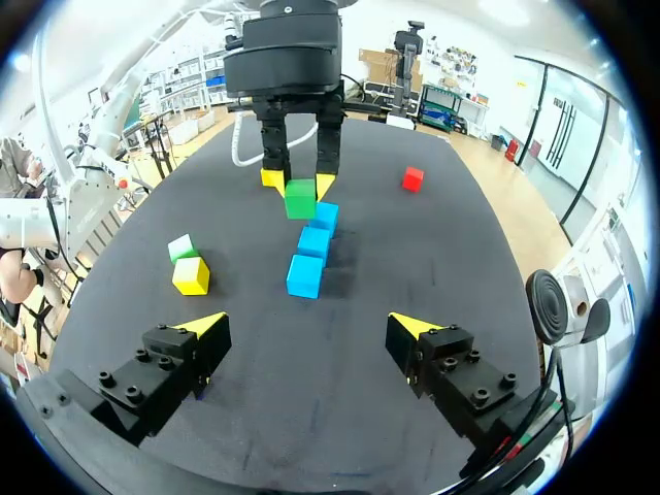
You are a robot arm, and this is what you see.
How far away from the viewer does the green cube located at <301, 190> sit, in centimeters? Just the number. -> 21.3
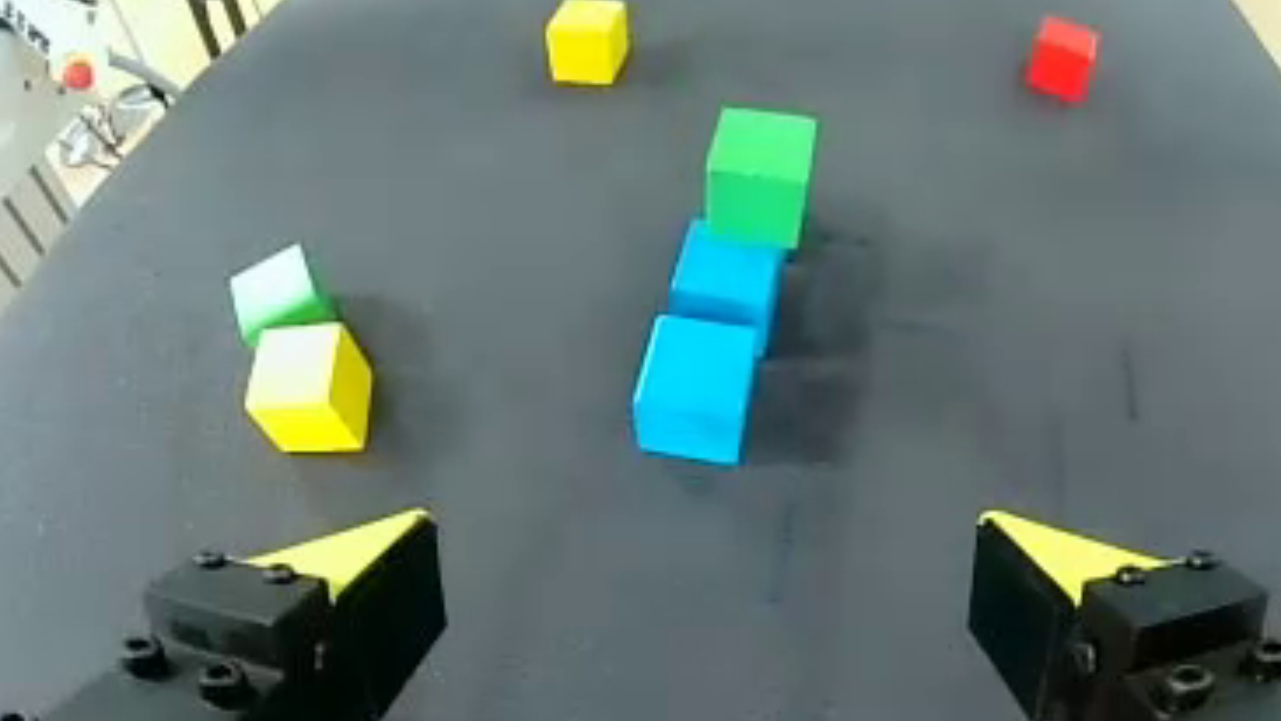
How far away from the viewer does the yellow cube located at <309, 393> sit, in centimeters? Just the number. -> 18.8
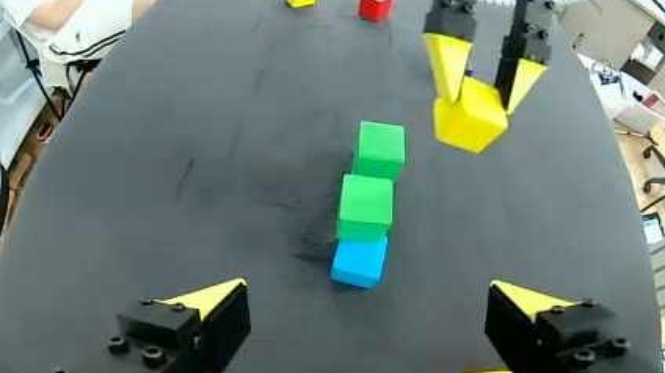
How far away from the viewer does the red cube located at <374, 8> sit, in centimeters? Just the number. -> 38.5
